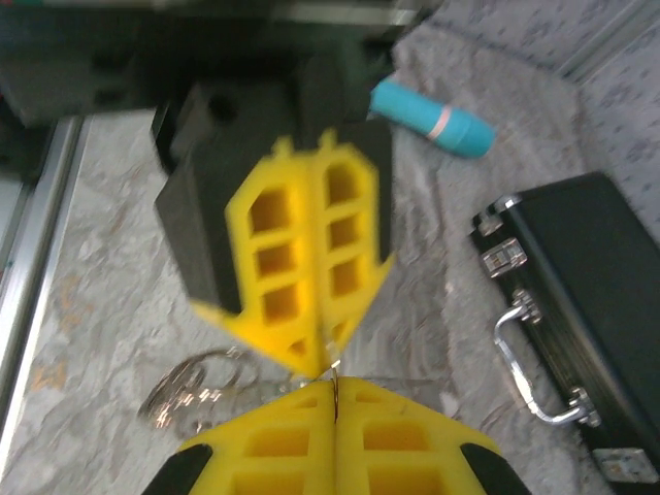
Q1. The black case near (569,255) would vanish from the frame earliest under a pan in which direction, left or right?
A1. left

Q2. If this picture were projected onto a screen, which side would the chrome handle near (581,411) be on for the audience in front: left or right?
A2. right

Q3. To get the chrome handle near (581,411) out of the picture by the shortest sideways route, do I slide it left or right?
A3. right

